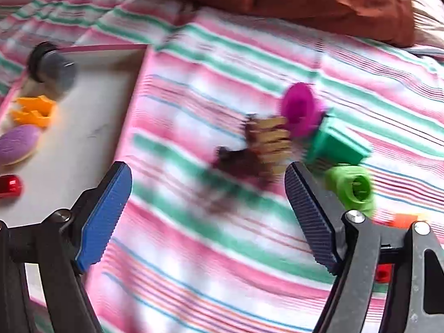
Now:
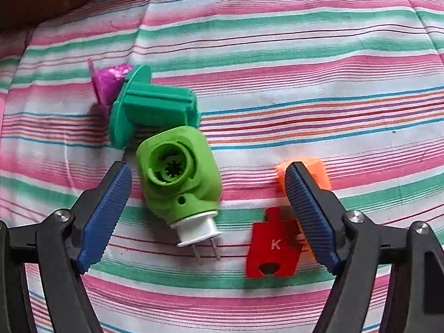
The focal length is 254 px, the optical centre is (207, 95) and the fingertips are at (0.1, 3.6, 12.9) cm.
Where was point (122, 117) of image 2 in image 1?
[322, 142]
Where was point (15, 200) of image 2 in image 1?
[163, 168]
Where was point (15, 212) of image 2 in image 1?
[158, 179]
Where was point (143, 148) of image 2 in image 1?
[341, 172]
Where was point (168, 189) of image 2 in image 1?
[355, 206]
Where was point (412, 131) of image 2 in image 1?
out of view
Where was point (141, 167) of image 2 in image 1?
[333, 184]
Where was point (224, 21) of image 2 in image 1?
[376, 99]
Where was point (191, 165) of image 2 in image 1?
[372, 194]
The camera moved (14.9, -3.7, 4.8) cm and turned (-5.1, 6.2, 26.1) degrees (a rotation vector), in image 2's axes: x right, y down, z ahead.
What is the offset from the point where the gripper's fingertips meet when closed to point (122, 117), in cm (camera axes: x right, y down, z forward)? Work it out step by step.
In image 1: (322, 142)
Lens distortion: too large to triangulate
Depth: about 18.0 cm
Right of the camera: about -6.2 cm
Down from the camera: about 1.7 cm
From the fingertips = (right, down, depth) - fingertips = (-6.2, 1.7, 18.0) - (0.1, 3.6, 12.9) = (-6.3, -1.9, 5.1) cm
Is that point where the fingertips would close? no
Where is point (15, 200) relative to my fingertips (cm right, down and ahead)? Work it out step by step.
In image 1: (163, 168)
Lens distortion: too large to triangulate
Depth: about 17.8 cm
Right of the camera: about -18.6 cm
Down from the camera: about 10.3 cm
From the fingertips = (right, down, depth) - fingertips = (-18.6, 10.3, 17.8) - (0.1, 3.6, 12.9) = (-18.7, 6.7, 4.9) cm
Is that point where the fingertips would close? no
